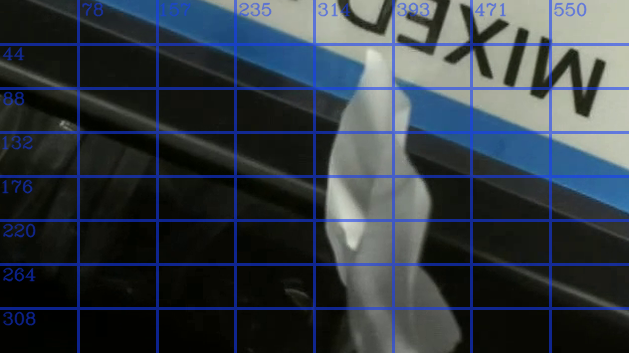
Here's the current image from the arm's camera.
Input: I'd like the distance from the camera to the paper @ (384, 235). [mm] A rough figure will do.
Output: 150 millimetres
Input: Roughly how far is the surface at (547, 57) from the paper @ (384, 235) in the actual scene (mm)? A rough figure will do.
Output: 78 millimetres
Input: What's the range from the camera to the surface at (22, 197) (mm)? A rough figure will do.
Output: 507 millimetres
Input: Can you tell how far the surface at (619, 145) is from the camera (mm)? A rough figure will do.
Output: 193 millimetres
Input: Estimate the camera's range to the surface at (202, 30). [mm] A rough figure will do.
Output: 179 millimetres
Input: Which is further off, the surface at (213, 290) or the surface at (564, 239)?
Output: The surface at (213, 290)
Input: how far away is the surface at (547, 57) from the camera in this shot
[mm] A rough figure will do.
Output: 197 millimetres
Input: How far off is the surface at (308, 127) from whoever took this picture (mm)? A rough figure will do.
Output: 176 millimetres
